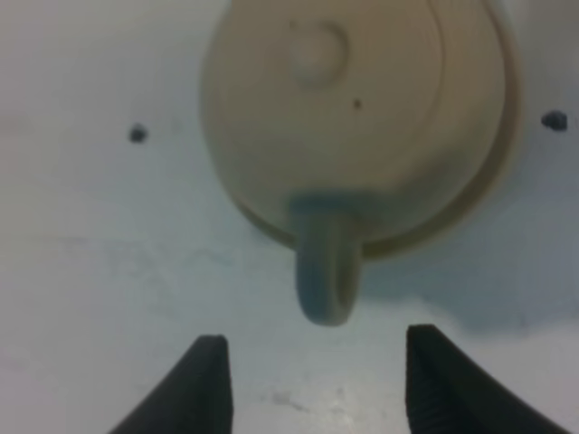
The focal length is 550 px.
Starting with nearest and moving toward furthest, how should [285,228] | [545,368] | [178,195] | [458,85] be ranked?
[458,85]
[285,228]
[545,368]
[178,195]

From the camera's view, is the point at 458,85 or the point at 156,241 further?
the point at 156,241

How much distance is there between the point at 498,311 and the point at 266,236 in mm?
88

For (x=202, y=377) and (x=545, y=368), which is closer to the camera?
(x=202, y=377)

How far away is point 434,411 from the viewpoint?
10.5 cm

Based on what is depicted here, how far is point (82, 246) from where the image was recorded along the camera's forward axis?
23.3cm

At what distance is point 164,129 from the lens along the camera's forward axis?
0.736ft

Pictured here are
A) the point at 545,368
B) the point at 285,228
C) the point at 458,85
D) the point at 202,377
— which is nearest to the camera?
the point at 202,377

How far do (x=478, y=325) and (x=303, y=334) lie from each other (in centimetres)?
6.3

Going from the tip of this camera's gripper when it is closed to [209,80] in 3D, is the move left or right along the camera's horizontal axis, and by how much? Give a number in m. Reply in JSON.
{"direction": "left", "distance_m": 0.025}

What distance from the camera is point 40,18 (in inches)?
9.44

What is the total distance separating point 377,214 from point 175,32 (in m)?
0.13

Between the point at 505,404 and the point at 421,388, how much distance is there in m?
0.03

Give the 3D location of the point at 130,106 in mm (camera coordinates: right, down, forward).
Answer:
(-66, -46, 228)

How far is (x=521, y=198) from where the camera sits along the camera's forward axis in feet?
0.63

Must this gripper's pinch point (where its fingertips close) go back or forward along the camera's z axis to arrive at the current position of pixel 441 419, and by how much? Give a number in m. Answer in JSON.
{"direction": "back", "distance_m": 0.019}

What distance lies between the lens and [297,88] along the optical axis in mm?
141

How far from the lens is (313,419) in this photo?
208 mm

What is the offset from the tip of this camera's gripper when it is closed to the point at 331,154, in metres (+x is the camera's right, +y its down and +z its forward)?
(0.008, -0.046, 0.020)

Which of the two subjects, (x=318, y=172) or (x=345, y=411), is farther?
(x=345, y=411)

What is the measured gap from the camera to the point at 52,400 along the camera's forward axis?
0.23m

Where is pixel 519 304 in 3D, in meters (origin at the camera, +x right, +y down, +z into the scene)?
(0.079, 0.030, 0.193)

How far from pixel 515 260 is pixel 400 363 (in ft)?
0.18

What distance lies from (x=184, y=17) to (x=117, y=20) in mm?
30

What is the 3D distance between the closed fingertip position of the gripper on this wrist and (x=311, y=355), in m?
0.09

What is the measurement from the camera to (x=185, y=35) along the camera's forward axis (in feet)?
0.73

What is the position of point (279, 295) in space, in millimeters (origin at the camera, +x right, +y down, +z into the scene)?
(-5, 30, 212)
